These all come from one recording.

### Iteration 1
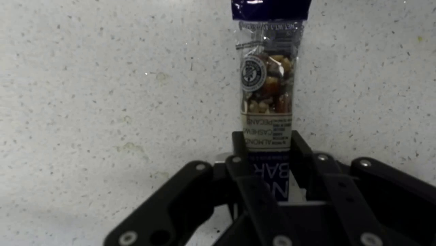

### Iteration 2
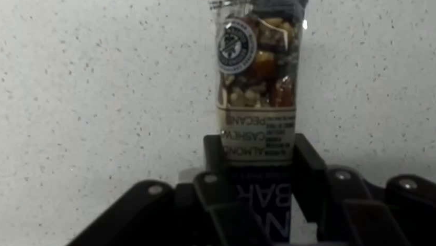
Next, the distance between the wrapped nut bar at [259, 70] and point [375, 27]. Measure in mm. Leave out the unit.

183

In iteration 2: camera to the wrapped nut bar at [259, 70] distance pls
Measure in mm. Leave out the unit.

143

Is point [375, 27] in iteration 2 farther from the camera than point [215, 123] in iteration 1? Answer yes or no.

Yes.

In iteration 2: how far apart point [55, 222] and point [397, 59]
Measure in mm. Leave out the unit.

289

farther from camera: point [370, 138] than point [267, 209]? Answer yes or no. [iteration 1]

Yes.

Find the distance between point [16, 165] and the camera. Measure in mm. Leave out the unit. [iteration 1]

198

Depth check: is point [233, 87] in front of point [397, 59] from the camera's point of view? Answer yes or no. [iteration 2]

Yes.

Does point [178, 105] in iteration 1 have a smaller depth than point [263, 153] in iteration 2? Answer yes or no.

No.

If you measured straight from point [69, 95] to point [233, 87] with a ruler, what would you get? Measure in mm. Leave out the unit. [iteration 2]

177

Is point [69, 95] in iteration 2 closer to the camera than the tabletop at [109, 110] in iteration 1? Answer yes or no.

No.

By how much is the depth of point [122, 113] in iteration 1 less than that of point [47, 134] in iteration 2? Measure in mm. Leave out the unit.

89

